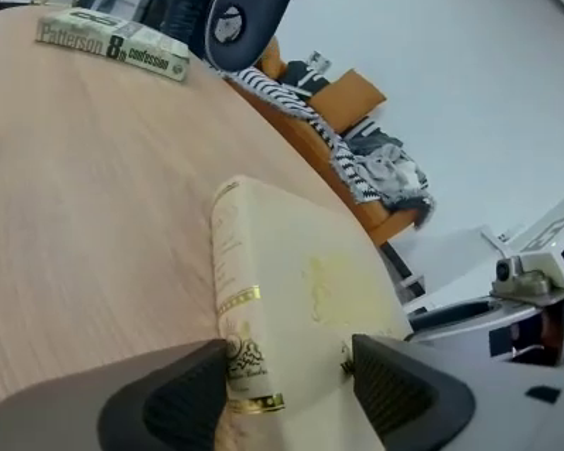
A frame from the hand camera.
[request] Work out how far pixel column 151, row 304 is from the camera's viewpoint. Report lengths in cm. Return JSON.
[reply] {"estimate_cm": 10.1}
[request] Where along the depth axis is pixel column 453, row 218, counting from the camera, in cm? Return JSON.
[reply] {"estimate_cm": 135.0}
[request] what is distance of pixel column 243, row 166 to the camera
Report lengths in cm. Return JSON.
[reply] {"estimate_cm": 25.2}
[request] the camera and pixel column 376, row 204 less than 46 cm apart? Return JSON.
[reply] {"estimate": false}
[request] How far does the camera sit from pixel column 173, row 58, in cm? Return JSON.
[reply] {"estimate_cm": 25.8}
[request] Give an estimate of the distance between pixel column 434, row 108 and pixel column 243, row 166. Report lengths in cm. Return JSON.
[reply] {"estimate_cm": 171.2}
